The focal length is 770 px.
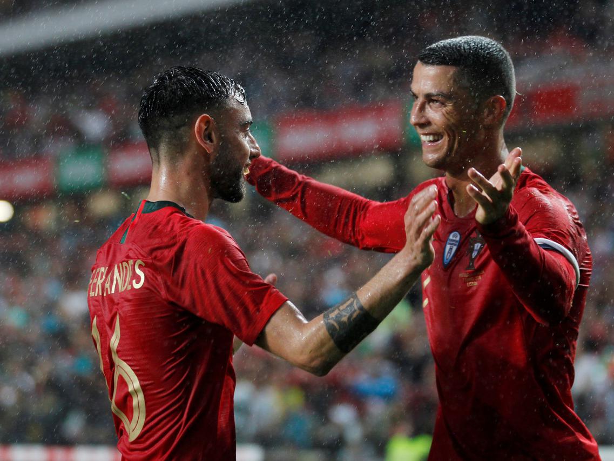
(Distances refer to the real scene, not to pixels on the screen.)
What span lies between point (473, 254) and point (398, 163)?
8.78 meters

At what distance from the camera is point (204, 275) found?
210cm

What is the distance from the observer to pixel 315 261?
10.1m

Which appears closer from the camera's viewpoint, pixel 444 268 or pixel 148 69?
pixel 444 268

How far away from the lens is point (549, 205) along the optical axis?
2365 mm

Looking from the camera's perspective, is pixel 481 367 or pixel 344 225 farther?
pixel 344 225

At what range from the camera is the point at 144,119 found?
2437 millimetres

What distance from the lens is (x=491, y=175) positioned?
2.65m

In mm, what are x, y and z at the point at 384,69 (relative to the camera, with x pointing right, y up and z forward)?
(1261, 2619, 12528)

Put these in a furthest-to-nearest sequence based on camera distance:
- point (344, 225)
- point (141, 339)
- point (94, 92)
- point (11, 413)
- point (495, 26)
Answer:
point (94, 92) → point (495, 26) → point (11, 413) → point (344, 225) → point (141, 339)

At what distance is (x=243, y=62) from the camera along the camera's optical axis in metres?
14.7

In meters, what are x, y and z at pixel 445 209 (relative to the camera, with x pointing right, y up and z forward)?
(0.48, 0.07, 2.68)

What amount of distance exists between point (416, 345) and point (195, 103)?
5.54 metres

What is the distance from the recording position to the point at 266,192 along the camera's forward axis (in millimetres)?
3216

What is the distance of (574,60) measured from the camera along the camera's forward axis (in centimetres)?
973

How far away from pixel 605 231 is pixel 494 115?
6.11 meters

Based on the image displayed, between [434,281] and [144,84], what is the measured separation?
13.7 m

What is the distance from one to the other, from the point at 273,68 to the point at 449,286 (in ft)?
40.7

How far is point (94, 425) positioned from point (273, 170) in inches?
264

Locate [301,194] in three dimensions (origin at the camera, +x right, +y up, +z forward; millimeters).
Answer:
(-22, 150, 3177)

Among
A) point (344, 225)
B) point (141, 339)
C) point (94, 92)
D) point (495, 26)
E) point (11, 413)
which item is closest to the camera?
point (141, 339)

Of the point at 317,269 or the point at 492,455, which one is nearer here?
the point at 492,455

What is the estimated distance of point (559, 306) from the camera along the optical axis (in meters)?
2.13
